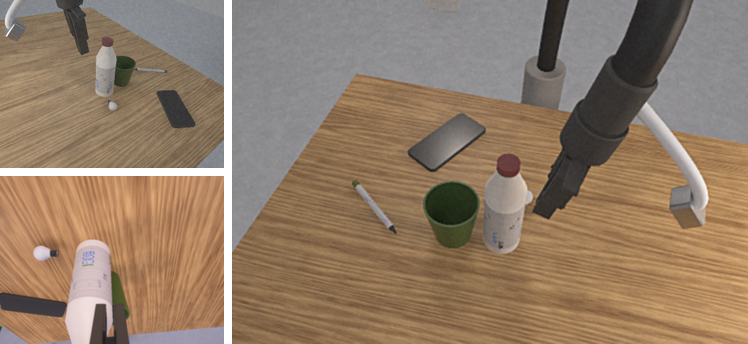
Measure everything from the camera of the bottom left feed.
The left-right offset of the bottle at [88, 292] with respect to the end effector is 2.6 cm to the left.
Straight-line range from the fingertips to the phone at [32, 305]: 30.9 cm.
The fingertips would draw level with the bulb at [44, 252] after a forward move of 12.9 cm.
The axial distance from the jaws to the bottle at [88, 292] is 4.6 cm.
